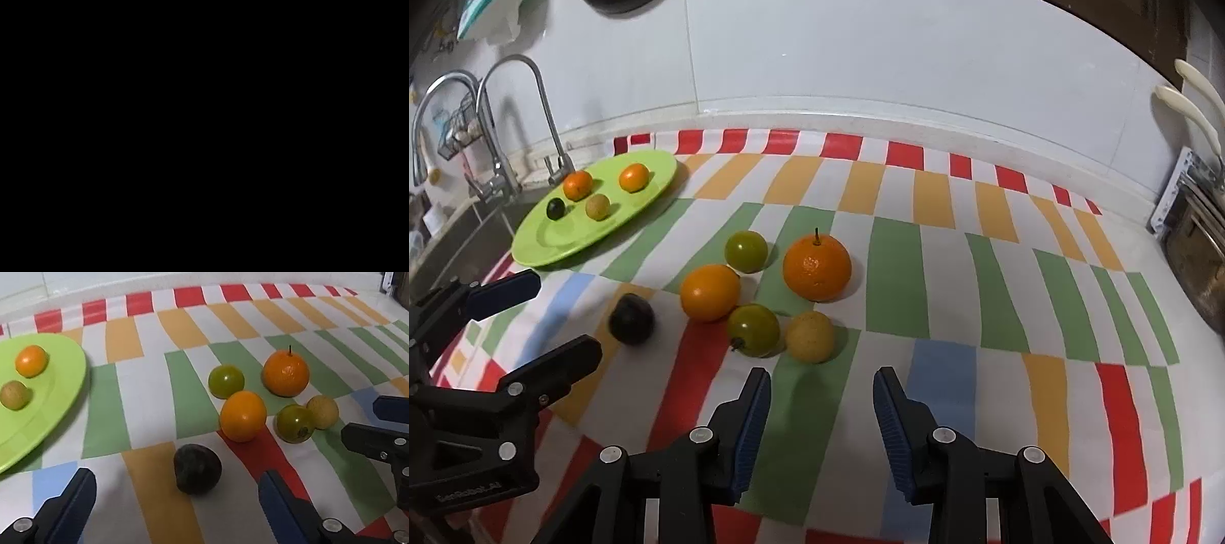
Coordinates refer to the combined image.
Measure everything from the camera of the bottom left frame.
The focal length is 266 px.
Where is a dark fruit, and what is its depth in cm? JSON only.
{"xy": [196, 469], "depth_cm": 14.5}
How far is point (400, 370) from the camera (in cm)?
23.9
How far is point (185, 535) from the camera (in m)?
0.14
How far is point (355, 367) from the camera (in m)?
0.25
